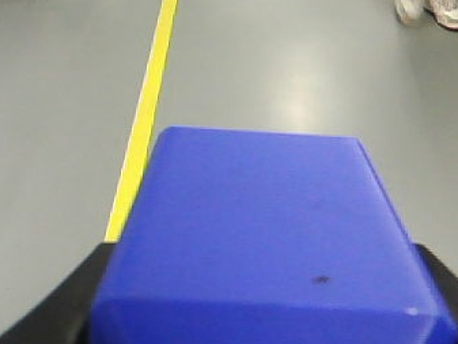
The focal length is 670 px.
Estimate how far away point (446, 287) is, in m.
0.100
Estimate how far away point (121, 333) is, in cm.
8.4
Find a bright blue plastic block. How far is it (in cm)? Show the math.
Pixel: (272, 327)
Opposite edges: (95, 300), (441, 300)
Apparent size = 441 - 95 = 346 px
Actual size ≈ 4.6 cm
Depth = focal length · actual size / apparent size = 670 · 4.6 / 346 = 8.9 cm
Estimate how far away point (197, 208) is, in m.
0.110
